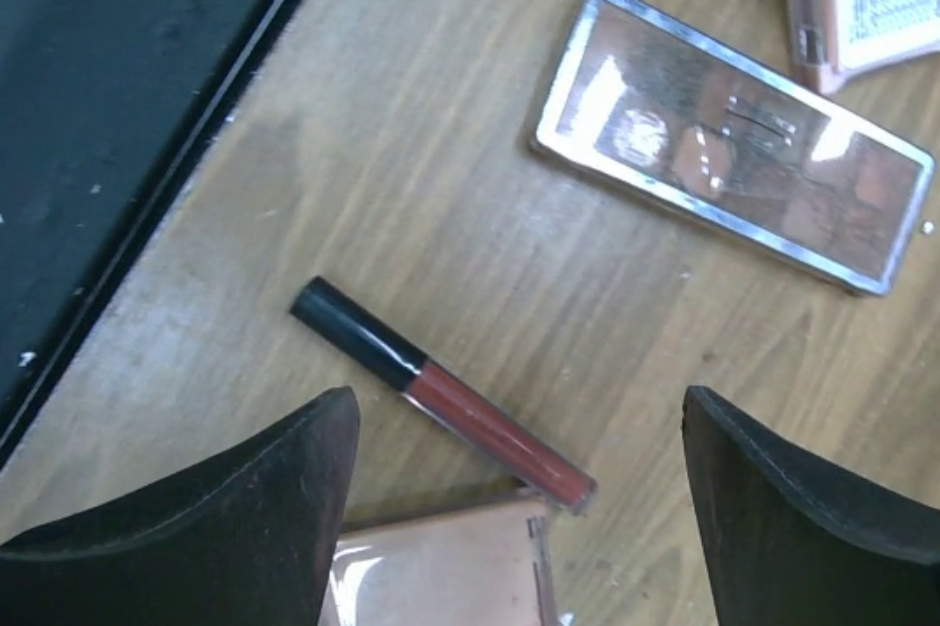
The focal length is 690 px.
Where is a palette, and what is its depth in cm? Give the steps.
Location: (658, 109)
Edges: (702, 222), (771, 70)
Size in the image = sqrt((771 - 702)^2 + (222 - 70)^2) = 167 px
Real size: about 5.2 cm
Distance = focal length * real size / size in the image = 690 * 5.2 / 167 = 21.5 cm
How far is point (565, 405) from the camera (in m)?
0.215
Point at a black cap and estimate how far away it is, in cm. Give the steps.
Location: (332, 314)
Edges: (301, 291), (415, 376)
Size in the image = sqrt((415 - 301)^2 + (376 - 291)^2) = 142 px
Real size: about 3.8 cm
Distance = focal length * real size / size in the image = 690 * 3.8 / 142 = 18.5 cm
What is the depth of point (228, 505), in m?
0.090
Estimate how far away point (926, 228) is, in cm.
24.2
